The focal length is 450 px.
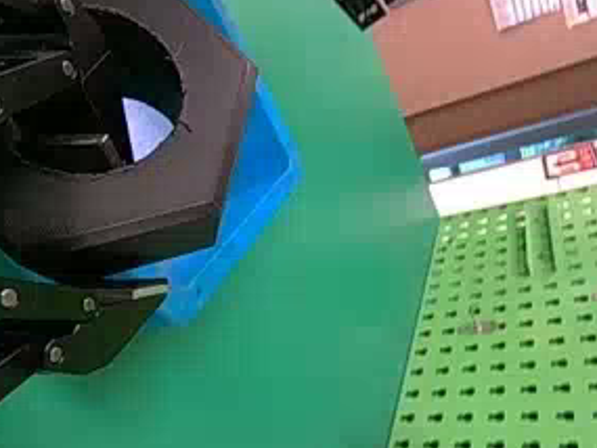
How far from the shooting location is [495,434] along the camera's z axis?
64.6 cm

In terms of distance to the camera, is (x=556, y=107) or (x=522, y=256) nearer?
(x=522, y=256)

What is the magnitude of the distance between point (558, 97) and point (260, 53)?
6.917 feet

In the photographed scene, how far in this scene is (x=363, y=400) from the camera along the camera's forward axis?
2.275 feet

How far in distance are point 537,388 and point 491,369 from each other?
0.292ft

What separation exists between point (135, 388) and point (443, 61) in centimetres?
232.9

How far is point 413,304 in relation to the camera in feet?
3.120

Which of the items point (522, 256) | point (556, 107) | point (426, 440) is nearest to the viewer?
point (426, 440)

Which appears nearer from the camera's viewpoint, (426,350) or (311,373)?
(311,373)

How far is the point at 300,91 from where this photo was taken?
2.406 ft

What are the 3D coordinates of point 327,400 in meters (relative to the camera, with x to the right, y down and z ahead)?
(0.041, 0.243, 0.616)

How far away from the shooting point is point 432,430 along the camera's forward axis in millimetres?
706

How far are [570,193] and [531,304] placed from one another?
40.5cm

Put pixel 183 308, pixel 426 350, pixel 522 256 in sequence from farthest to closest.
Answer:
1. pixel 522 256
2. pixel 426 350
3. pixel 183 308

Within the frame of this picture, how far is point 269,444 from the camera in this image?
50.3cm

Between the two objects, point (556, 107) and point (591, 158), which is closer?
point (591, 158)

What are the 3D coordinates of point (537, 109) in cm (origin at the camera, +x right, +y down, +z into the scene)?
(125.6, -60.4, 225.9)

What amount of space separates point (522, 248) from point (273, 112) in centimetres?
76.9

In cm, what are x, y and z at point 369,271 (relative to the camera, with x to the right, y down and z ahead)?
(13.0, 8.6, 81.2)

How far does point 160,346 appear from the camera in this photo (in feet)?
1.368

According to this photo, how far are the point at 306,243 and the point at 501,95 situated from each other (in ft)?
6.820

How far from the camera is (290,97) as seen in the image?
700mm

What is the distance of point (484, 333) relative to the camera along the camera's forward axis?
824 millimetres
